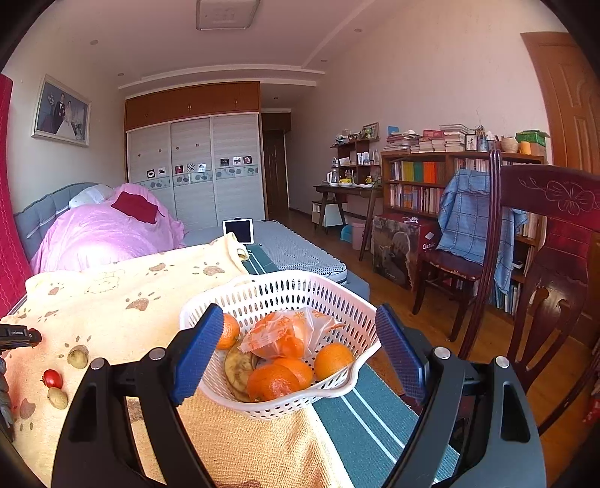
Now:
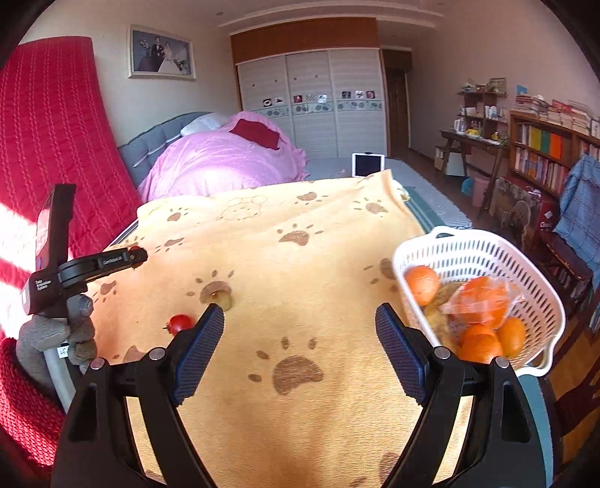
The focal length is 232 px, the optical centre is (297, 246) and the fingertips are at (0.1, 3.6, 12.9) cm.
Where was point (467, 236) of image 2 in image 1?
[273, 278]
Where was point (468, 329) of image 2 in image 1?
[272, 363]
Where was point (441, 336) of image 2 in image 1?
[239, 373]
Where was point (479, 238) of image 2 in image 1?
[287, 278]
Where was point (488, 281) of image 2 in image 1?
[275, 315]
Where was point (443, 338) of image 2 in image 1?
[240, 374]
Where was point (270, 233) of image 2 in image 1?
[120, 302]
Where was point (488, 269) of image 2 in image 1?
[305, 305]
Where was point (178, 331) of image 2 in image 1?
[51, 385]
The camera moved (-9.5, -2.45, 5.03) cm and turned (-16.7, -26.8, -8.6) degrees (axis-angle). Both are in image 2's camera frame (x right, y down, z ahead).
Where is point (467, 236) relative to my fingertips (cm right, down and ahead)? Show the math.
In image 1: (273, 278)
Lens distortion: too large to triangulate
Depth by eye ≈ 21.1 cm
Right of the camera ≈ 19.4 cm
Down from the camera ≈ -1.1 cm
Offset = (right, down, depth) - fingertips = (19.4, -1.1, 21.1) - (0.1, 3.6, 12.9) = (19.3, -4.7, 8.2) cm
Is that point where the fingertips would close? no
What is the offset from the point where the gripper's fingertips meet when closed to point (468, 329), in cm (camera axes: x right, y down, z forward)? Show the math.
In image 1: (272, 363)
Lens distortion: too large to triangulate
Depth by eye ≈ 15.5 cm
Right of the camera ≈ 15.4 cm
Down from the camera ≈ 7.4 cm
Offset = (right, down, depth) - fingertips = (15.4, 7.4, 15.5) - (0.1, 3.6, 12.9) = (15.3, 3.8, 2.6) cm
Is that point where the fingertips would close? no
